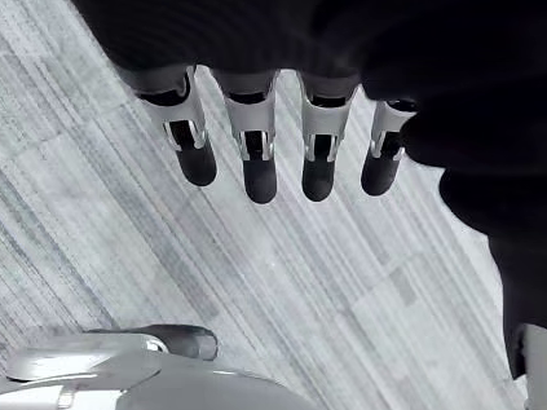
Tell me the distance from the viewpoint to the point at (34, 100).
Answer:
approximately 22.0 inches
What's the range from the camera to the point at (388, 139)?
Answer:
approximately 5.8 inches
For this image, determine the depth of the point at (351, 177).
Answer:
approximately 25.2 inches
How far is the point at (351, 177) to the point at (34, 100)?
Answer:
approximately 17.2 inches
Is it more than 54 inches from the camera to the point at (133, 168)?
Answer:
no
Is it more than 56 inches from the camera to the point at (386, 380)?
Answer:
no
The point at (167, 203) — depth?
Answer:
approximately 22.6 inches
